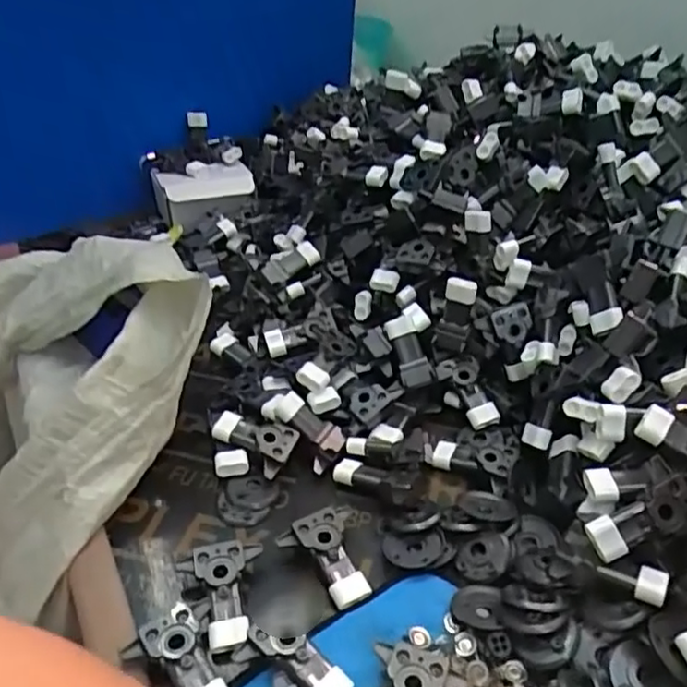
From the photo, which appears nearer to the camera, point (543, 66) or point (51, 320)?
point (51, 320)

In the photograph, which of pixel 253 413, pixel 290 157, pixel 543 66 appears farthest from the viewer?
pixel 290 157

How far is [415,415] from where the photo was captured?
0.573 m

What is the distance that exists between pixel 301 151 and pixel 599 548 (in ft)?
1.903

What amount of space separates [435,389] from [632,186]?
27.0 cm

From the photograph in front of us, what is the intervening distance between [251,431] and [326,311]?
14.7 centimetres

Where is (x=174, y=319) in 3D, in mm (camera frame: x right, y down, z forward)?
(-138, -19, 526)

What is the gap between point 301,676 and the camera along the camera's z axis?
382 millimetres

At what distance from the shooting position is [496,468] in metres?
0.510

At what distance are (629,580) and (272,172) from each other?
0.653m

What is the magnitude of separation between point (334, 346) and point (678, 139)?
1.215ft

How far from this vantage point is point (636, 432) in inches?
17.02

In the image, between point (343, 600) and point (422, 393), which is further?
point (422, 393)

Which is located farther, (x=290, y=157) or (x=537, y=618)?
(x=290, y=157)

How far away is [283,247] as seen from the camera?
0.727m

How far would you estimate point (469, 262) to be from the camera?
1.955 ft

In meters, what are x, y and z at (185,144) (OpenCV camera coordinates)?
(-0.220, -0.276, 0.893)

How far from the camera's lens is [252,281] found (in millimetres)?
689

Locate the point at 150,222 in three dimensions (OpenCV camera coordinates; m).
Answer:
(-0.250, -0.157, 0.829)

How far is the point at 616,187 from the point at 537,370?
197mm

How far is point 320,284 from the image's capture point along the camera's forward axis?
0.657m

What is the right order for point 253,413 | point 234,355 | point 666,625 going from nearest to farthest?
point 666,625 → point 253,413 → point 234,355

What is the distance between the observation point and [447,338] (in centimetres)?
57.7
